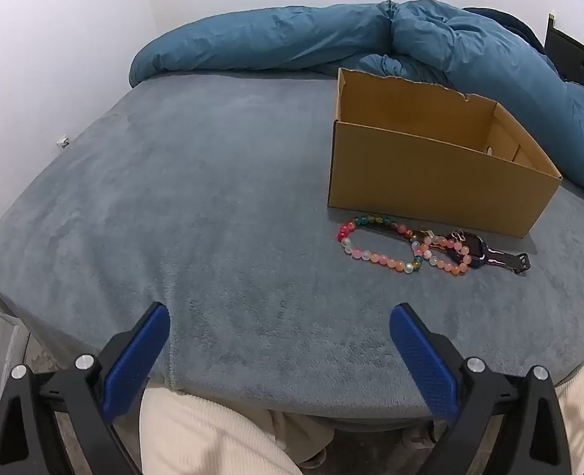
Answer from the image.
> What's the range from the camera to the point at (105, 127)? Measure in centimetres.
50.1 centimetres.
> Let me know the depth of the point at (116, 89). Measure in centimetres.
127.6 centimetres.
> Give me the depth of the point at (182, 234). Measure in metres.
0.285 metres.
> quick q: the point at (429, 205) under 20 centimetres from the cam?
No.
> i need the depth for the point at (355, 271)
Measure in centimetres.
25.6 centimetres.
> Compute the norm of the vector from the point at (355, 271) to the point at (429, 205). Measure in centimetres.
11.9 centimetres.
